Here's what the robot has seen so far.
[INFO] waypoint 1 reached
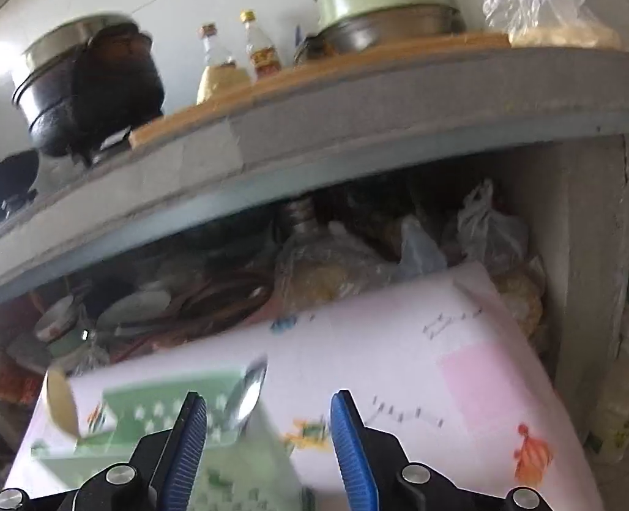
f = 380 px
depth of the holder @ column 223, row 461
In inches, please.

7.0in

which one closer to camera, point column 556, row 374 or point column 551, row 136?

Point column 551, row 136

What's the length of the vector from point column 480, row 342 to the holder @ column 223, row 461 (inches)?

11.9in

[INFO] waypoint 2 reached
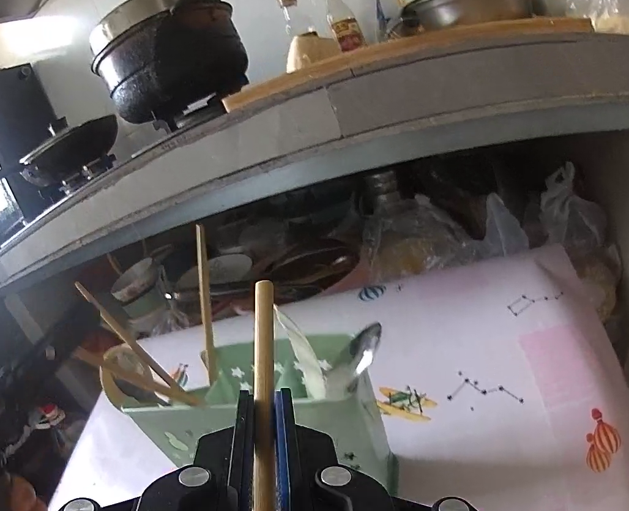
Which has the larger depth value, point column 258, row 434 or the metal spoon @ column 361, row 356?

The metal spoon @ column 361, row 356

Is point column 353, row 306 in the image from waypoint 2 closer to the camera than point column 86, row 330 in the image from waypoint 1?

Yes

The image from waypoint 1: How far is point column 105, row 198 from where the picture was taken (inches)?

14.8in

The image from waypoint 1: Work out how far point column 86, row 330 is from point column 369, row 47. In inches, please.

32.0in

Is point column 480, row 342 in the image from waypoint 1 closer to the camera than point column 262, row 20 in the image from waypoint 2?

Yes

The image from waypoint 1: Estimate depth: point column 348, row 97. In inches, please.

13.1in

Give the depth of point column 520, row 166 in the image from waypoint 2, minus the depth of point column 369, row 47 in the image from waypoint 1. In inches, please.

9.3in

